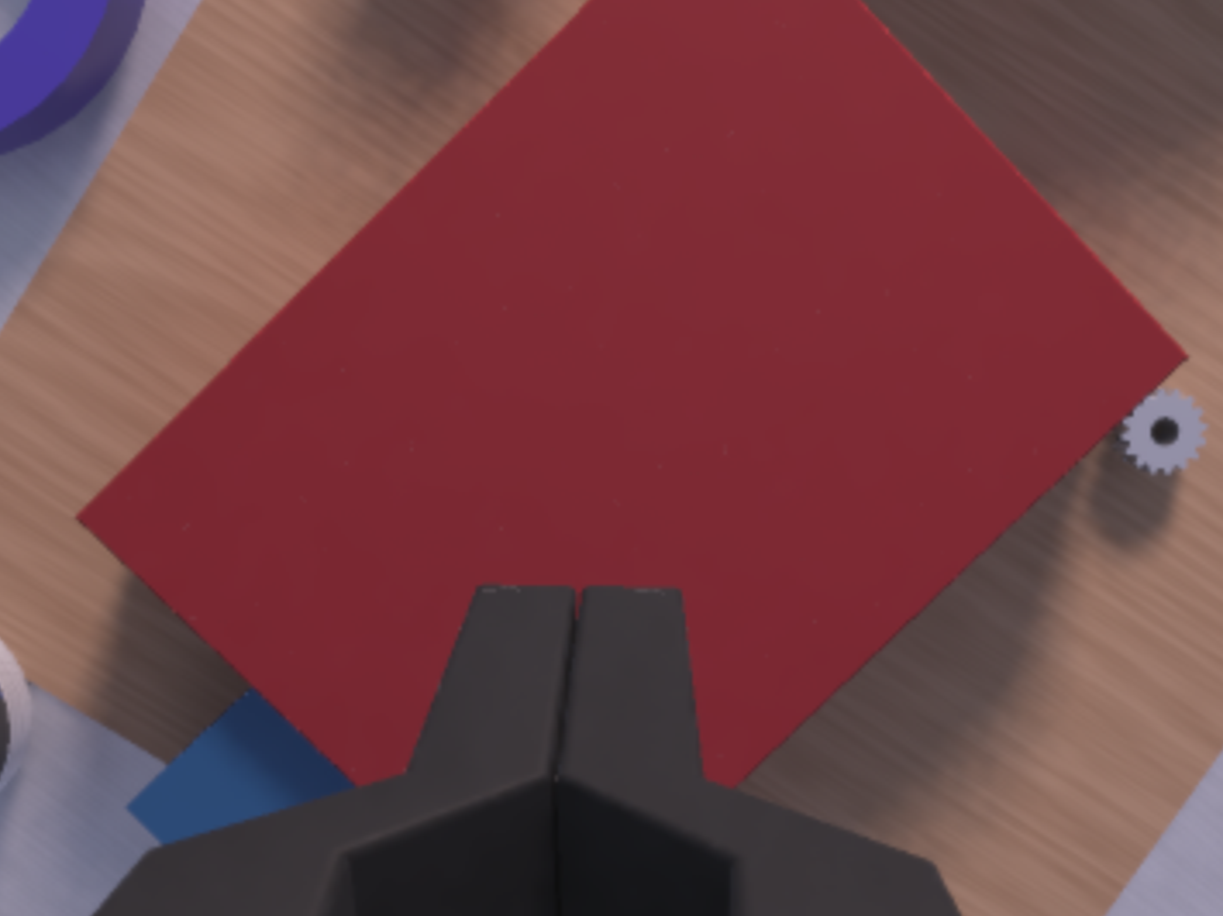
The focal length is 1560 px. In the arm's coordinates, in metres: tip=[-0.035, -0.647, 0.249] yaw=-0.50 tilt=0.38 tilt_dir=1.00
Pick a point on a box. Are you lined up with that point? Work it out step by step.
Box: at (649, 366)
Going straight down, the gripper lands at: (623, 449)
Offset right in the picture: about 0.006 m
Offset up in the picture: about 0.019 m
Picture right, in the arm's axes = (cos(yaw), sin(yaw)) = (cos(-0.50), sin(-0.50)) = (0.878, -0.479)
Picture up, in the arm's axes = (-sin(yaw), cos(yaw)) = (0.479, 0.878)
Move = offset right * picture right + offset up * picture up = 0.006 * (0.878, -0.479) + 0.019 * (0.479, 0.878) = (0.014, 0.014) m
Target = tip + move = (-0.035, -0.647) + (0.014, 0.014) = (-0.021, -0.633) m
Length of the move = sqrt(0.014^2 + 0.014^2) = 0.01980 m
Lined up (within 0.02 m)? 0.01980 < 0.02, so yes
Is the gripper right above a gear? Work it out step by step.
Gear: at (1173, 435)
Going straight down, the gripper lands at: (623, 449)
Offset right in the picture: about 0.142 m
Offset up in the picture: about 0.001 m
Picture right, in the arm's axes = (cos(yaw), sin(yaw)) = (cos(-0.50), sin(-0.50)) = (0.878, -0.479)
Picture up, in the arm's axes = (-sin(yaw), cos(yaw)) = (0.479, 0.878)
Move = offset right * picture right + offset up * picture up = 0.142 * (0.878, -0.479) + 0.001 * (0.479, 0.878) = (0.125, -0.067) m
Target = tip + move = (-0.035, -0.647) + (0.125, -0.067) = (0.090, -0.714) m
Length of the move = sqrt(0.125^2 + (-0.067)^2) = 0.142 m
Lined up (within 0.02 m)? 0.142 >= 0.02, so no
